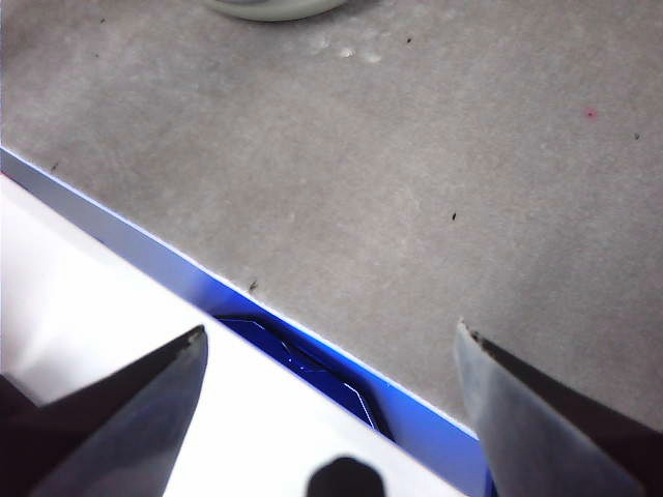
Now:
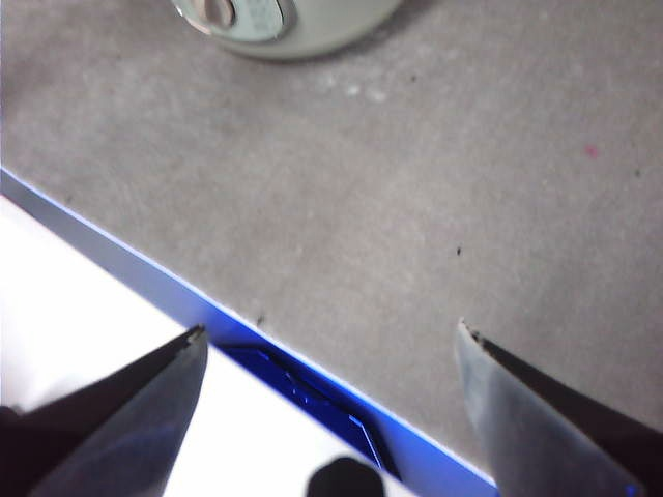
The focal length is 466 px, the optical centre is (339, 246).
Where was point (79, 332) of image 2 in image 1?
[68, 301]
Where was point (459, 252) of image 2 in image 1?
[454, 217]
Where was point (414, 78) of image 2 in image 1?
[410, 39]
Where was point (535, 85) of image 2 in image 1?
[533, 46]
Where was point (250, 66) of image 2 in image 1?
[239, 28]
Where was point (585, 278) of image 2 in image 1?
[582, 242]
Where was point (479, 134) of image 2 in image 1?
[475, 96]
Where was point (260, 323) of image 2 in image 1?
[252, 290]
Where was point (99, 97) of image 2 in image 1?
[84, 61]
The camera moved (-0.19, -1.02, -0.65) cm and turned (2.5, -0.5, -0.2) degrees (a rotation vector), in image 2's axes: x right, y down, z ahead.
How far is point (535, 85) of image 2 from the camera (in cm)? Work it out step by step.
Match in image 1: (533, 46)
Lens distortion: small
Corrected for the turn = (533, 46) rotated by (-2.5, 0.5, 0.2) degrees = (535, 70)
Parallax in y = 70 - 85 = -15 px
Pixels from centre = 70 - 246 = -176 px
Depth = (focal length * move down - pixels from centre * move ahead) / parallax = (466 * (-1.02) - (-176) * (-0.65)) / (-15) = (-475.32 - 114.4) / (-15) = -589.72 / (-15) = 39.3 cm
